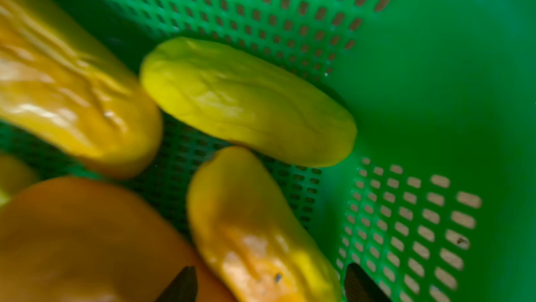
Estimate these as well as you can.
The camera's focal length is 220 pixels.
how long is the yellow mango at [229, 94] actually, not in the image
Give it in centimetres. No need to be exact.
Best guess, 13 cm.
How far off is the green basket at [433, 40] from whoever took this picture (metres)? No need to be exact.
It's about 0.08 m away.
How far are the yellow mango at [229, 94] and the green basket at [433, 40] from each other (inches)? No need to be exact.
I'd say 4 in.
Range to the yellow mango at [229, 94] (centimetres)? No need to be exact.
Its depth is about 12 cm.
